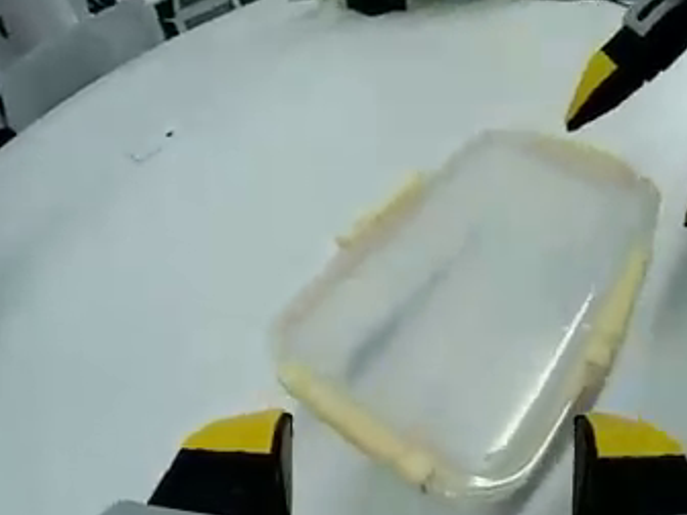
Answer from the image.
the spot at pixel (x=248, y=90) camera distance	52.5cm.
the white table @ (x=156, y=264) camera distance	31.7cm.
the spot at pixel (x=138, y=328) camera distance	27.4cm.
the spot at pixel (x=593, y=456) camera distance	7.8cm.
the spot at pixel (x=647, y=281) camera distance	20.7cm.
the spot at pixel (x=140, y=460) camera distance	20.5cm.
